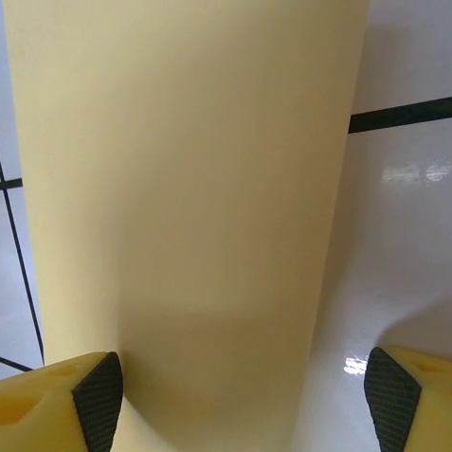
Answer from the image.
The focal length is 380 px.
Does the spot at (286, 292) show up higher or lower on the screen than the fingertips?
Higher.
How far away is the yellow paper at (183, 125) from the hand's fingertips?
6.2 cm.
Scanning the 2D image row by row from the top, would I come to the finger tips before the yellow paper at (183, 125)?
No.
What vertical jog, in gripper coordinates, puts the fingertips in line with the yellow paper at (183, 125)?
5.4 cm up.
